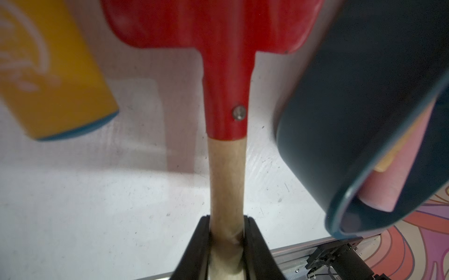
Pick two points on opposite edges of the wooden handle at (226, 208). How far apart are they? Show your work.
True span ≈ 1.6 cm
Endpoints: (211, 208), (242, 208)
Span in pixels = 242 - 211 = 31 px
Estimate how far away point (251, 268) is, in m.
0.063
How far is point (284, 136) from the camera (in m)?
0.106
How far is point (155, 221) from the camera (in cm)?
12.5
